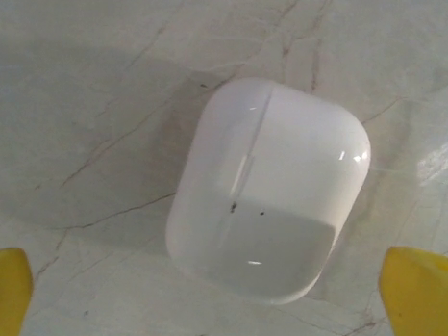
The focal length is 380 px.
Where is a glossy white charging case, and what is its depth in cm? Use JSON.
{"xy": [279, 161], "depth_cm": 9.0}
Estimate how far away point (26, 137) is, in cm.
12.3
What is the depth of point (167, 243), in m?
0.105
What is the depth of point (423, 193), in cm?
10.6
